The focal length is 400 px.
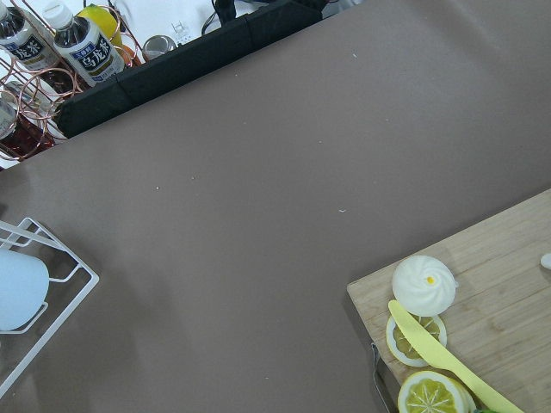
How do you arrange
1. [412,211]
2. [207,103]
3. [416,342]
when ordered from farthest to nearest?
[207,103] > [412,211] > [416,342]

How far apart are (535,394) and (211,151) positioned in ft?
1.415

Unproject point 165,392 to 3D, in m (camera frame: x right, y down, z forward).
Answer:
(-0.117, 0.195, 0.424)

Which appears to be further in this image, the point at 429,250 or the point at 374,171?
the point at 374,171

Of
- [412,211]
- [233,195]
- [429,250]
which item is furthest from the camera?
[233,195]

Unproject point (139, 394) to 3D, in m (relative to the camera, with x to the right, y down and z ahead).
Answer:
(-0.145, 0.199, 0.427)

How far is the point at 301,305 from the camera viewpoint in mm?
436

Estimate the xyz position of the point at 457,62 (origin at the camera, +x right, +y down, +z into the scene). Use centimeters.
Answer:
(23.1, -18.7, 50.9)

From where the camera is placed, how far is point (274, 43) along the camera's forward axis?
0.557 metres

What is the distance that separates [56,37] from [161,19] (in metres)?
0.228

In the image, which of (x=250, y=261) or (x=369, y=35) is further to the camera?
(x=369, y=35)

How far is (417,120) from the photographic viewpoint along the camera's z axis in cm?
49.0

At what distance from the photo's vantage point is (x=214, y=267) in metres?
0.463

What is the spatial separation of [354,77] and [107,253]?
0.382m

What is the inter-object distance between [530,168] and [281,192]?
0.284 metres

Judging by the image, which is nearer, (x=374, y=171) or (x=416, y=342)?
(x=416, y=342)

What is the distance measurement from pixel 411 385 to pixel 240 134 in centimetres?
34.3

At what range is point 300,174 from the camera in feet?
1.600

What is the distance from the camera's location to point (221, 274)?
459 mm

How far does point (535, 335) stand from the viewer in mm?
383

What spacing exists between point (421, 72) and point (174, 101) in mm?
328

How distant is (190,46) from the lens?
0.510 meters

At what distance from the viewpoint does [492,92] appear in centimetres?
48.9
